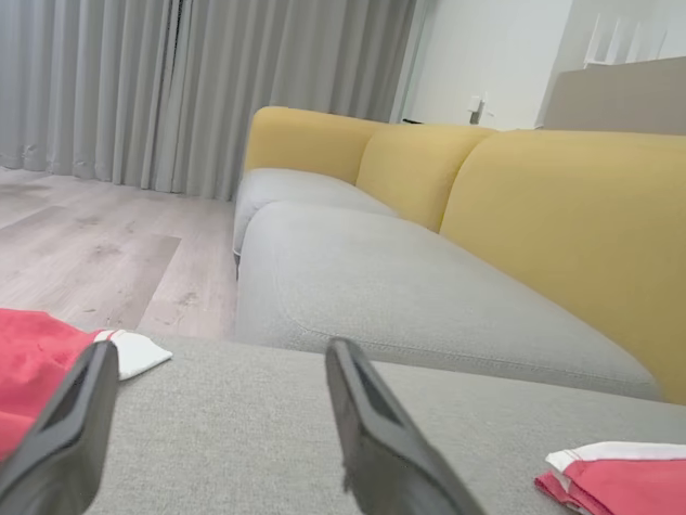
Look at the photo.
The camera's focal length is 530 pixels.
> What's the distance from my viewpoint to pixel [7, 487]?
0.06m
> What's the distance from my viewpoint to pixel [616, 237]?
1.06m
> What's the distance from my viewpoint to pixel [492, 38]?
2.53m
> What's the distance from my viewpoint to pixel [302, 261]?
0.96m
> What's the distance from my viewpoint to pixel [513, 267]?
1.36m
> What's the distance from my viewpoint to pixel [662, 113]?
1.52m
